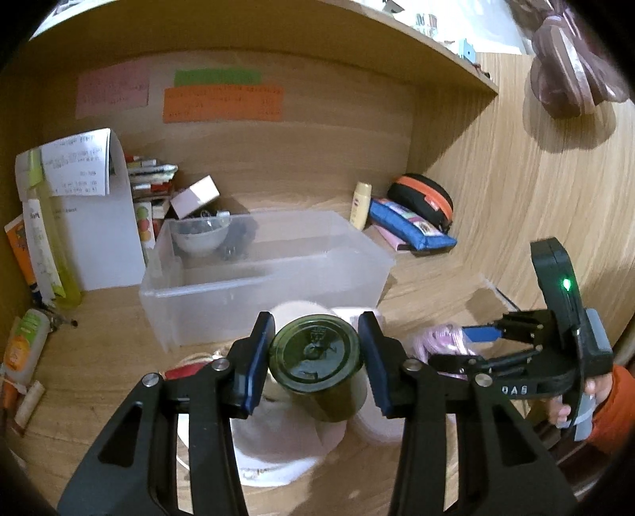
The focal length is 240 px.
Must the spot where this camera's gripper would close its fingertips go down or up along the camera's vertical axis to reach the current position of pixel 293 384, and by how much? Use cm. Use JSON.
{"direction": "down", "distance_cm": 1.7}

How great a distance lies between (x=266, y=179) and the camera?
42.4 cm

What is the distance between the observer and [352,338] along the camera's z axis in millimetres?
103

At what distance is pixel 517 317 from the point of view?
0.190m

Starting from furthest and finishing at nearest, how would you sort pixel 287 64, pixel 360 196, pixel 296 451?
pixel 360 196
pixel 287 64
pixel 296 451

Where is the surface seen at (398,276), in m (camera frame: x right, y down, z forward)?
(0.129, 0.031, 0.373)

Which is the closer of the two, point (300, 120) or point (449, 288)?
point (449, 288)

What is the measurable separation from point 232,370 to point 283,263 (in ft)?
0.965

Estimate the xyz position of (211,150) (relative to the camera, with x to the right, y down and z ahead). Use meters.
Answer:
(-0.176, -0.176, 0.354)

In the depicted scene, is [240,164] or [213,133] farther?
[240,164]

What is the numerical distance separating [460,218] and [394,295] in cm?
24.5

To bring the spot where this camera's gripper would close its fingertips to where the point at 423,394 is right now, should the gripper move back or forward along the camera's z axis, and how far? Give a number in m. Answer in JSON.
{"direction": "back", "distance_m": 0.071}

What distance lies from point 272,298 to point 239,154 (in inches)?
11.22

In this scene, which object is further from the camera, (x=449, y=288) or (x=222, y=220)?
(x=449, y=288)

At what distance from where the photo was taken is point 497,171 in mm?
330

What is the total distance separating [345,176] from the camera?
490 millimetres

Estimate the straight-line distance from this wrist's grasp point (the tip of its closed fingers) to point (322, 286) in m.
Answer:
0.100

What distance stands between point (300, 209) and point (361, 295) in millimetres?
272

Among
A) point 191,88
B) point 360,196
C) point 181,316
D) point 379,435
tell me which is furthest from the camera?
point 360,196

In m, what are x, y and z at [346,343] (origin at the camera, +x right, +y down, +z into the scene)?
(0.013, 0.038, 0.102)

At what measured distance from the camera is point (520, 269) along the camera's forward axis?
316 millimetres

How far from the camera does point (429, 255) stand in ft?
1.478

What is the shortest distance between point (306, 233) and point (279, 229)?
45mm

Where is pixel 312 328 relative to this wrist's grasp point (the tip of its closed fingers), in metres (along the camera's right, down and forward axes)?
(-0.002, -0.001, -0.021)

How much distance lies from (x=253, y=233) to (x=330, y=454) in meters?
0.292

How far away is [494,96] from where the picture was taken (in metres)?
0.282

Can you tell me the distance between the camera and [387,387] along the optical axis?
0.068 m
